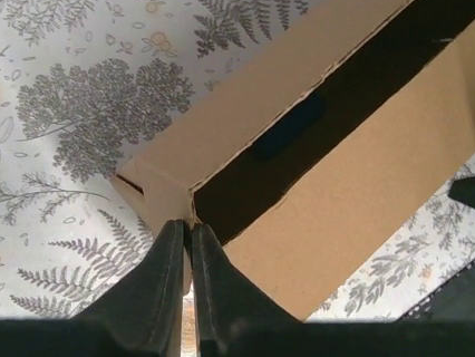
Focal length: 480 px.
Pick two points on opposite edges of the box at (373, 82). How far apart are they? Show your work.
True span ≈ 10.2 cm
Endpoints: (311, 11), (452, 173)
Apparent span = √((452 - 311)² + (173 - 11)²) = 215 px
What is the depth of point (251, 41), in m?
0.39
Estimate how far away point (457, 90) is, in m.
0.22
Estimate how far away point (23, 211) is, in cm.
34.8
